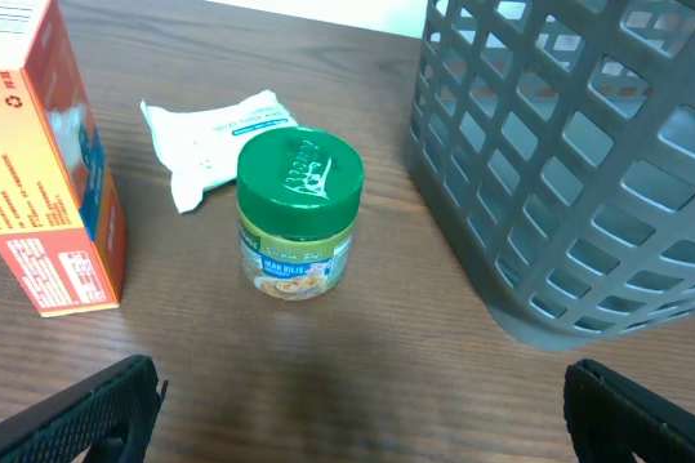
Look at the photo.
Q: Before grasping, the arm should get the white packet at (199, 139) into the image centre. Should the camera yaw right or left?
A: left
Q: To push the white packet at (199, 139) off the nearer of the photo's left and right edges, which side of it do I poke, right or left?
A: right
